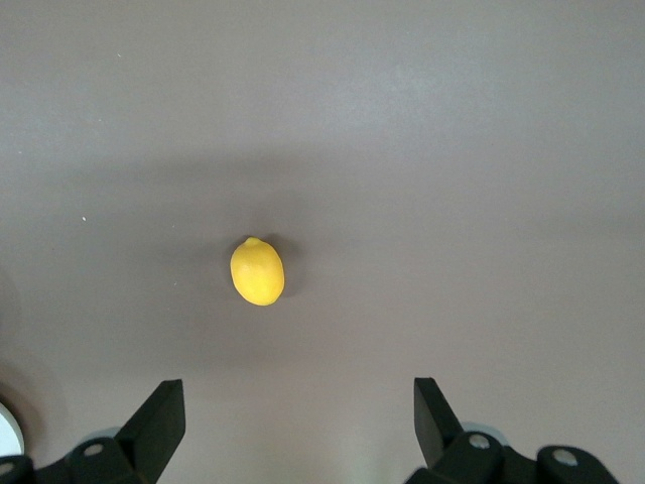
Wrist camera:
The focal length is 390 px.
**My fingers vs the lemon near x=256, y=264: how far apart, left to right? Use centimeters. A rough figure will do.**
Should be 7 centimeters to the left.

**how much further does the gripper need to advance to be level with the lemon near x=256, y=264
Use centimeters. A rough figure will do.**
About 32 centimeters along the axis.

